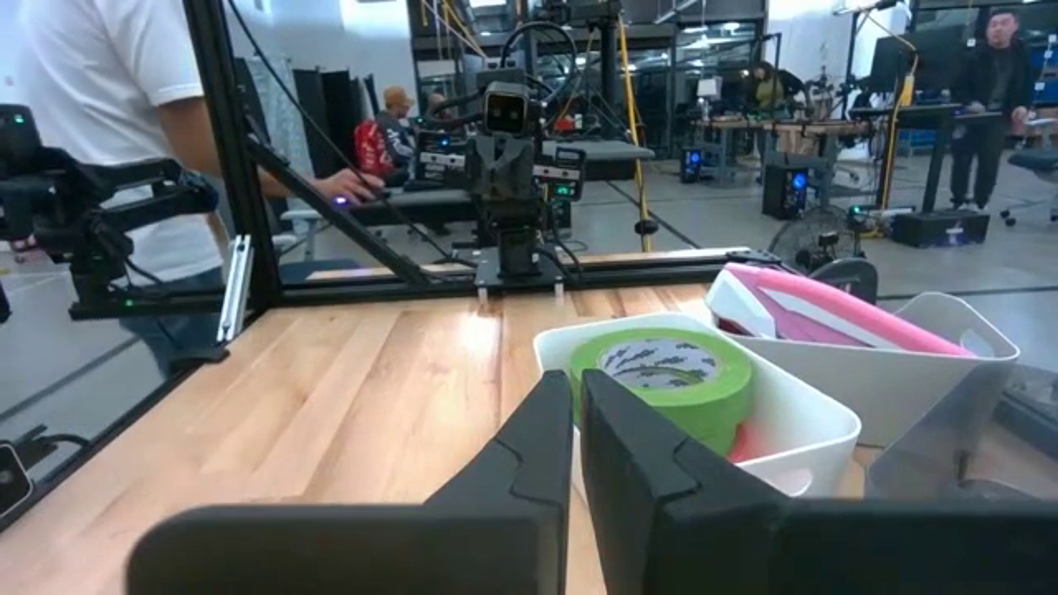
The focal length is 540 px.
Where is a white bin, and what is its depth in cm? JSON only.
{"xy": [805, 427], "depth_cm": 31.3}
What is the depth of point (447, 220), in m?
1.283
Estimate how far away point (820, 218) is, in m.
2.695
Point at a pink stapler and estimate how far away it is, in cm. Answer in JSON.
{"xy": [772, 304], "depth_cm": 41.4}
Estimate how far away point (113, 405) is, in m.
0.543
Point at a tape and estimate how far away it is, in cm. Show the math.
Position in the image: (681, 369)
Endpoints: (571, 362), (751, 402)
Size in pixels = sqrt((751 - 571)**2 + (402 - 362)**2) = 184 px
True size ~ 11.8 cm
Depth = focal length * true size / size in pixels = 540 * 11.8 / 184 = 34.6 cm
